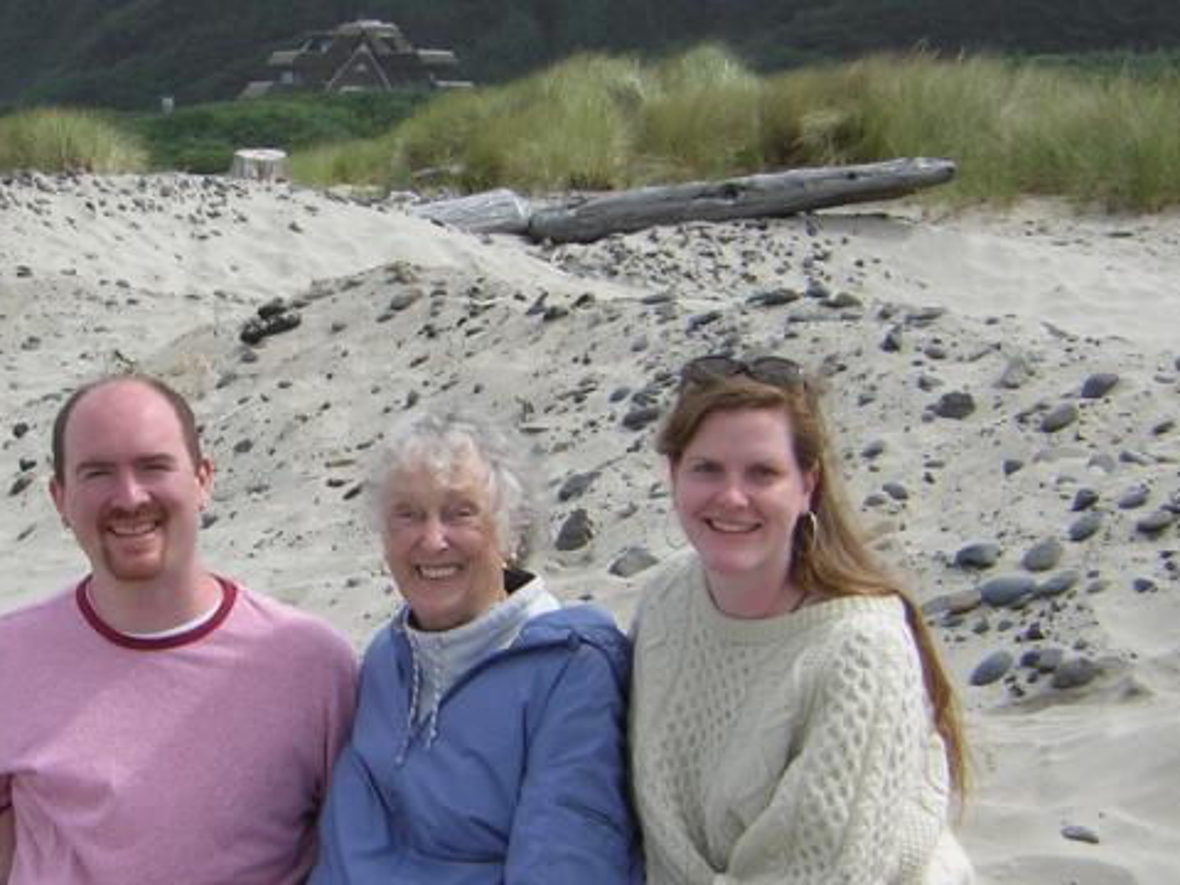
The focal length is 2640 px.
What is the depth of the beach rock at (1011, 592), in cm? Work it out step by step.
Opposite edges: (979, 593), (1036, 587)
True size ≈ 14.9 cm
Apparent size = sqrt((1036 - 979)^2 + (593 - 587)^2) = 57 px
Depth = focal length * true size / apparent size = 2640 * 14.9 / 57 = 690.1 cm
